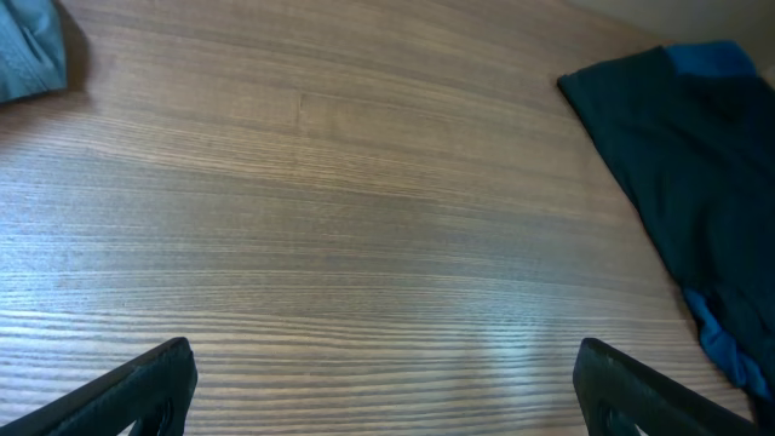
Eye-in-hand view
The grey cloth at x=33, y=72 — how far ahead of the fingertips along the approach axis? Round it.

About 23 centimeters along the axis.

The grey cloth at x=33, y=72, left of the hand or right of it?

From what I can see, left.

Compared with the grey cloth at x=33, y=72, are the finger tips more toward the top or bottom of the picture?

The finger tips are closer to the bottom edge than the grey cloth at x=33, y=72.

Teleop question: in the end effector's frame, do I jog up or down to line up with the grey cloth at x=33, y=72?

It's up.

